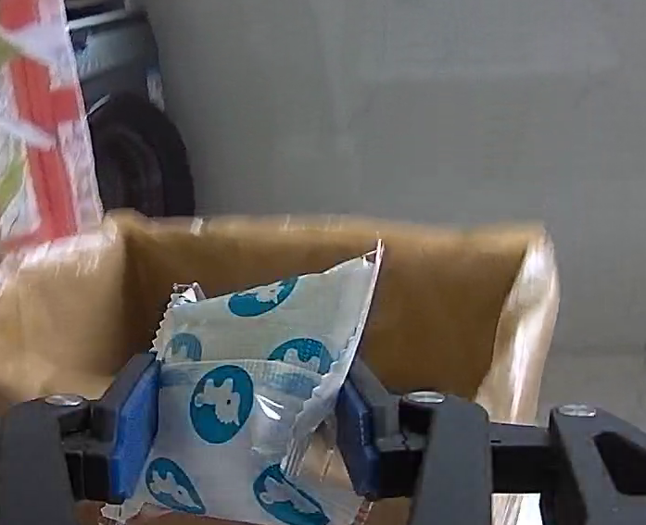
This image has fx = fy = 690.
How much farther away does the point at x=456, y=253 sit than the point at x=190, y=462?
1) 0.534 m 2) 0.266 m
2)
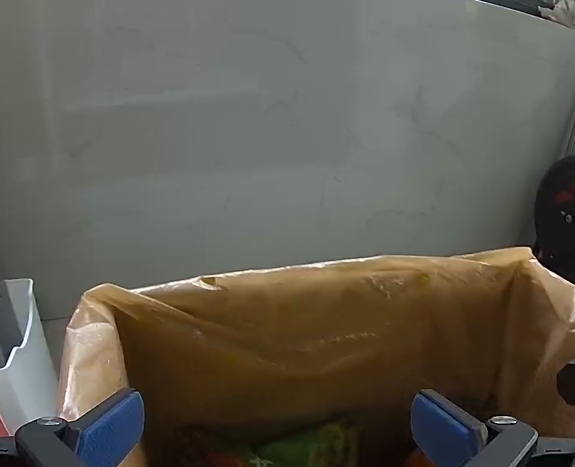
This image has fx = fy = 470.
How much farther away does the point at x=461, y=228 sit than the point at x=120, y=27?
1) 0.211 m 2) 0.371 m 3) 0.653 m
3)
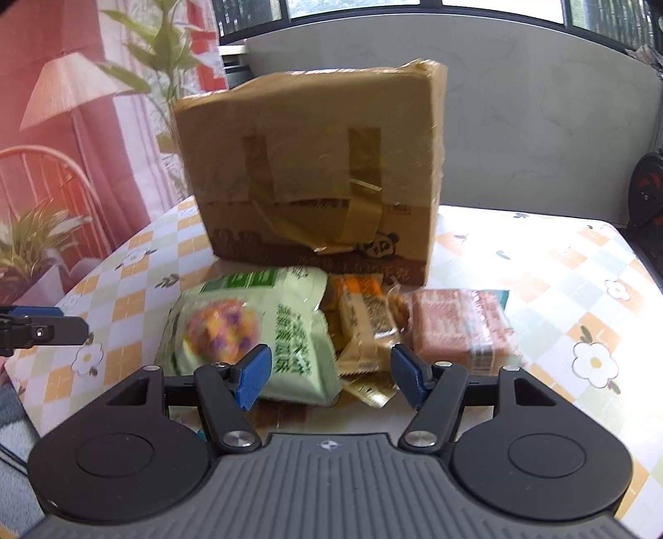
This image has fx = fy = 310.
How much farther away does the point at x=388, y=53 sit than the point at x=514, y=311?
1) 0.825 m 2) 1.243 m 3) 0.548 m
1)
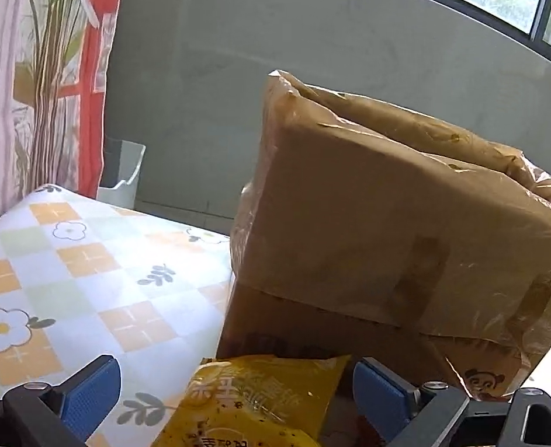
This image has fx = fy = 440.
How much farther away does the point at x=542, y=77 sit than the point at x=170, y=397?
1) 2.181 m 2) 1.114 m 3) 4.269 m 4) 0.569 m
2)
